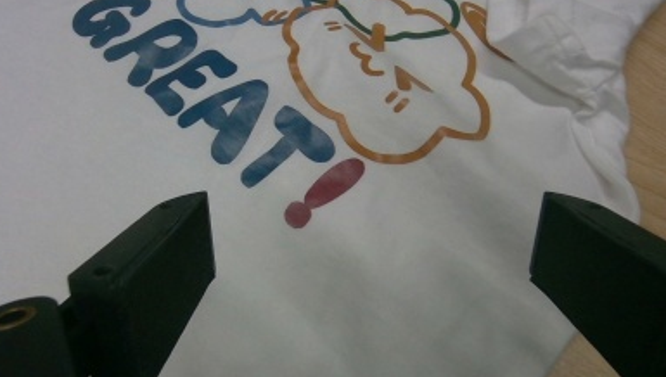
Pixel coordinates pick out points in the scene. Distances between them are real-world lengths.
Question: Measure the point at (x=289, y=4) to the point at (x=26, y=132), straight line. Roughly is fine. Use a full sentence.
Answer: The Euclidean distance from the point at (x=289, y=4) to the point at (x=26, y=132) measures 128 millimetres.

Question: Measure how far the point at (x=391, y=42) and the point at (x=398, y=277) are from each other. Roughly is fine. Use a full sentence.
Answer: The direct distance between the point at (x=391, y=42) and the point at (x=398, y=277) works out to 109 millimetres.

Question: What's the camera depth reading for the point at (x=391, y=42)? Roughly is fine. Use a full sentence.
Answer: The distance from the camera to the point at (x=391, y=42) is 174 millimetres.

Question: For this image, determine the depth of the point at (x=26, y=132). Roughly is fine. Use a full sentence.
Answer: The depth of the point at (x=26, y=132) is 154 millimetres.

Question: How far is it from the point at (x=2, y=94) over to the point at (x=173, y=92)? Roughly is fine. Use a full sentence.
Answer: The point at (x=2, y=94) and the point at (x=173, y=92) are 75 millimetres apart.

